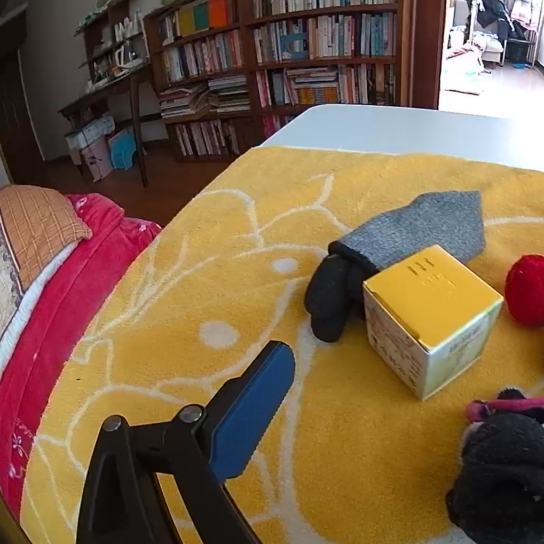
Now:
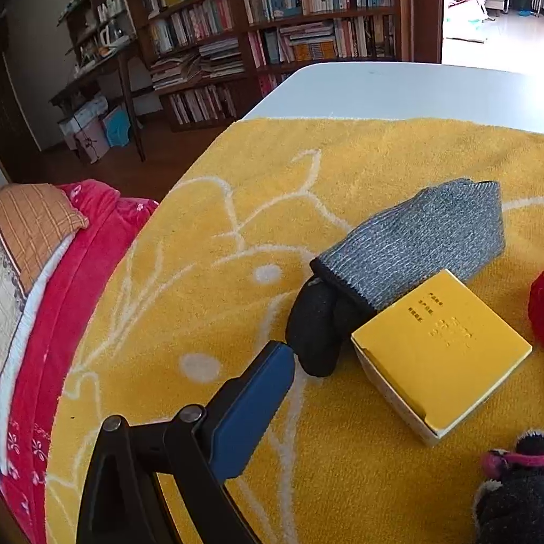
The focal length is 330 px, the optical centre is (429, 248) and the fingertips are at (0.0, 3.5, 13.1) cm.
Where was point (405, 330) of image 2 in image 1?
[404, 280]
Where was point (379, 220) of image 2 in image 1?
[385, 216]
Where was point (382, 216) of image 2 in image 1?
[387, 214]
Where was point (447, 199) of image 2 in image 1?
[439, 200]
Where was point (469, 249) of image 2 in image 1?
[455, 240]
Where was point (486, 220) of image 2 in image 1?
[469, 219]
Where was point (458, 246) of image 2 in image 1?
[447, 236]
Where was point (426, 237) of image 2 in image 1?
[422, 227]
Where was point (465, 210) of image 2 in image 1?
[453, 209]
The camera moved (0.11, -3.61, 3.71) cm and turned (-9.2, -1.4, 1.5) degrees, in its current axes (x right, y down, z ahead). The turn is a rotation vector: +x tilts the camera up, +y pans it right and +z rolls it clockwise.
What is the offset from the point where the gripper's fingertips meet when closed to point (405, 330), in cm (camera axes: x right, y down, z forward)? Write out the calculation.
Same point in image 1: (404, 280)
Lens distortion: small
Corrected for the turn = (404, 280) rotated by (9.2, 1.4, -1.5) degrees = (412, 227)
Parallax in y = 227 - 330 = -103 px
Pixels from centre = 227 - 248 = -21 px
Depth = (focal length * move down - pixels from centre * move ahead) / parallax = (330 * (-3.61) - (-21) * 3.71) / (-103) = (-1191.3 - (-77.91)) / (-103) = -1113.39 / (-103) = 10.8 cm
Right of the camera = (x - centre x) * depth / focal length = (405 - 429) * 10.8 / 330 = -0.8 cm
Down from the camera = (y - centre y) * depth / focal length = (330 - 248) * 10.8 / 330 = 2.7 cm
From the fingertips = (right, down, depth) - fingertips = (-0.8, 2.7, 10.8) - (0.0, 3.5, 13.1) = (-0.8, -0.8, -2.3) cm
Between the fingers? maybe
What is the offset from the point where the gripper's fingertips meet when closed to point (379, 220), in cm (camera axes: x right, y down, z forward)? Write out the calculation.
Same point in image 1: (385, 216)
Lens distortion: small
Corrected for the turn = (385, 216) rotated by (9.2, 1.4, -1.5) degrees = (390, 162)
Parallax in y = 162 - 220 = -58 px
Pixels from centre = 162 - 248 = -86 px
Depth = (focal length * move down - pixels from centre * move ahead) / parallax = (330 * (-3.61) - (-86) * 3.71) / (-58) = (-1191.3 - (-319.06)) / (-58) = -872.24 / (-58) = 15.0 cm
Right of the camera = (x - centre x) * depth / focal length = (379 - 429) * 15.0 / 330 = -2.3 cm
Down from the camera = (y - centre y) * depth / focal length = (220 - 248) * 15.0 / 330 = -1.3 cm
From the fingertips = (right, down, depth) - fingertips = (-2.3, -1.3, 15.0) - (0.0, 3.5, 13.1) = (-2.3, -4.8, 1.9) cm
Between the fingers? no
